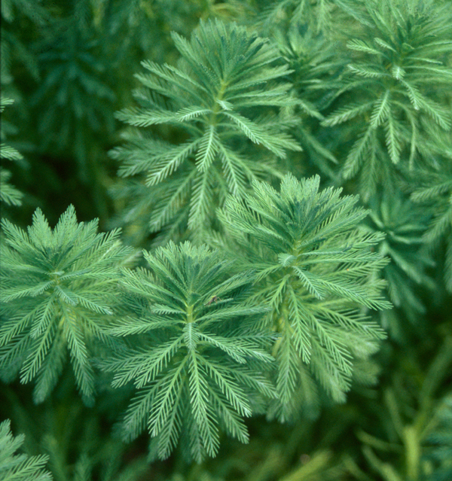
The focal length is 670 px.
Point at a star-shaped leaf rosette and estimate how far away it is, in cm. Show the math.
Pixel: (310, 281)
Opposite edges: (288, 175), (335, 399)
Size in the image = √((335 - 288)² + (399 - 175)²) = 229 px
Real size ≈ 9.0 cm
Distance = focal length · real size / size in the image = 670 · 9.0 / 229 = 26.3 cm
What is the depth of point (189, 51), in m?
0.278
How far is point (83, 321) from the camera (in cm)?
27.5
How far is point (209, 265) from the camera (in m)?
0.254
